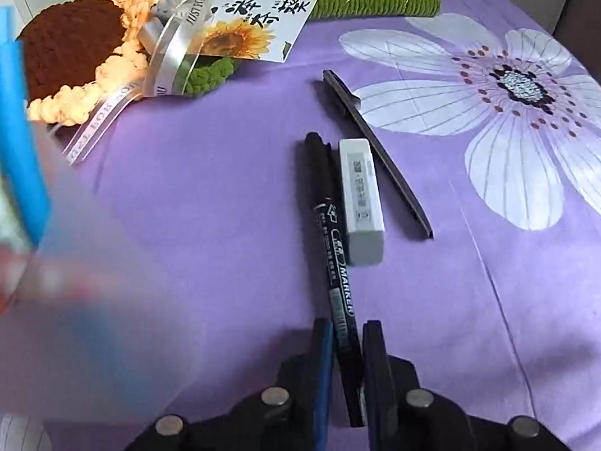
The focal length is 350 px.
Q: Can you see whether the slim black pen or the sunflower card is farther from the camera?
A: The sunflower card.
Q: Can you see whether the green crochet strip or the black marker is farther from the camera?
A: The green crochet strip.
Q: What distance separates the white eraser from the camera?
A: Around 14.9 cm.
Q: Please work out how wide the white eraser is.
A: Around 1.6 cm.
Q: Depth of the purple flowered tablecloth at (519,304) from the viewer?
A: Around 14.0 cm.
